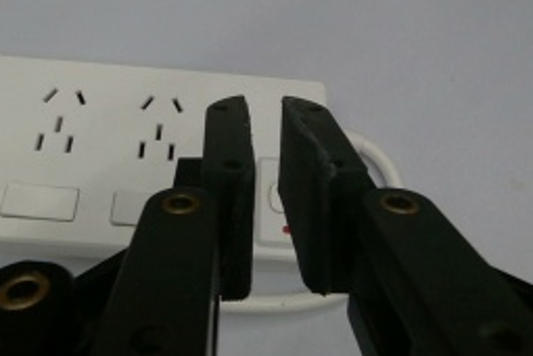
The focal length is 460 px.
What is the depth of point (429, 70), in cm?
25.7
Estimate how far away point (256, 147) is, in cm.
20.2
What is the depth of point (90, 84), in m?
0.210
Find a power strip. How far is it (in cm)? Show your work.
Position in the image: (9, 153)
Endpoints: (53, 253), (67, 61)
Apparent size = sqrt((67 - 53)^2 + (253 - 61)^2) = 193 px
True size: about 8.8 cm
Distance from the camera = focal length * true size / apparent size = 460 * 8.8 / 193 = 21.0 cm
